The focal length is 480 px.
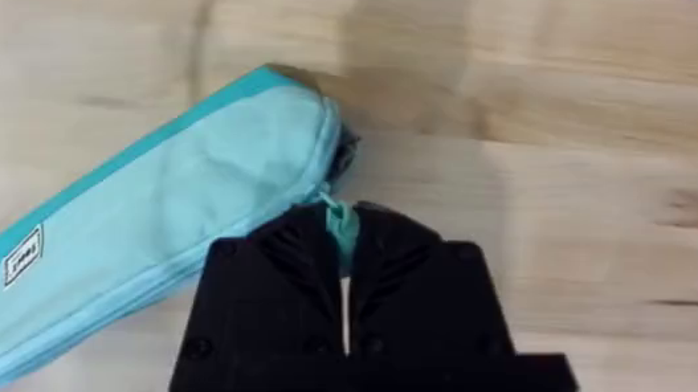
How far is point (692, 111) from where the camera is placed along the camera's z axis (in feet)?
0.96

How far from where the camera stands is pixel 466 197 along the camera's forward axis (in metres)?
0.31

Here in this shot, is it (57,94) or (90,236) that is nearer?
(90,236)

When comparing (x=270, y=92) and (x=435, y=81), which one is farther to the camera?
(x=435, y=81)

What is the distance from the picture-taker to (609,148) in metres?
0.30

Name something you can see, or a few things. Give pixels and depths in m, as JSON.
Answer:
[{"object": "bag", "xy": [164, 240], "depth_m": 0.213}]

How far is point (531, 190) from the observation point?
30.8 centimetres

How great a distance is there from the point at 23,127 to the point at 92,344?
154mm

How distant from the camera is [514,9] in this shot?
266 mm

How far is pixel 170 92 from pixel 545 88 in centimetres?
21.7

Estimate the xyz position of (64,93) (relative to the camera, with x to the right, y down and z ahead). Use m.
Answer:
(-0.162, -0.058, 0.271)

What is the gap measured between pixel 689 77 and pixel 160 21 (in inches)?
12.01

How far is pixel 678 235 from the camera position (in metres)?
0.33

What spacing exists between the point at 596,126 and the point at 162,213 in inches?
9.90

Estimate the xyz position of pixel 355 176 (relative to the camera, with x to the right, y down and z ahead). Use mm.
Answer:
(4, -12, 299)

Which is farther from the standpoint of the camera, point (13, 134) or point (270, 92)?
point (13, 134)

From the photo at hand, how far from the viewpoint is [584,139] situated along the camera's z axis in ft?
0.97

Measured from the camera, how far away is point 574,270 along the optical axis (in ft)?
1.09
